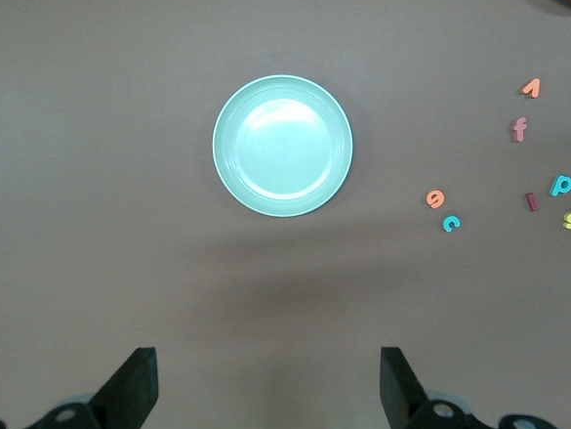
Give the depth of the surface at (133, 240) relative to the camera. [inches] 23.3 in
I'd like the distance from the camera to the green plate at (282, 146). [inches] 21.6 in
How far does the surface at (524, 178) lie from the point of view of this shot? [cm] 54.9 cm
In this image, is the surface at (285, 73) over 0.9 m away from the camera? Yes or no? no
